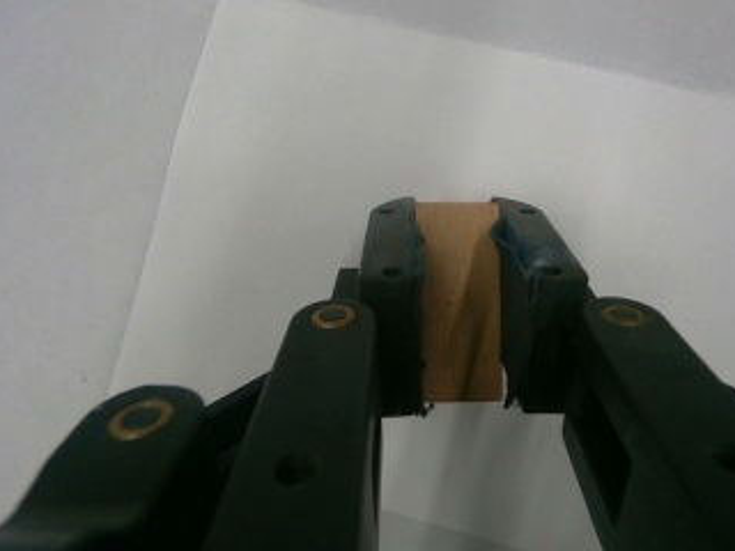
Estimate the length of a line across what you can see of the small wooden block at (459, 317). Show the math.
Physical size: about 4.0 cm
Endpoints: (458, 202), (460, 400)
Size in the image = sqrt((460 - 458)^2 + (400 - 202)^2) = 198 px
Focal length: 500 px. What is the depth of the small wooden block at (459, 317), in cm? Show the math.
Distance from the camera = focal length * physical size / size in the image = 500 * 4.0 / 198 = 10.1 cm
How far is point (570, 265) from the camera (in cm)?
8.4
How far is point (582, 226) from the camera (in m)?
0.11
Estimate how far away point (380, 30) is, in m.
0.11
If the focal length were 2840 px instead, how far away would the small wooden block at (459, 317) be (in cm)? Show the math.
Distance from the camera = focal length * physical size / size in the image = 2840 * 4.0 / 198 = 57.4 cm
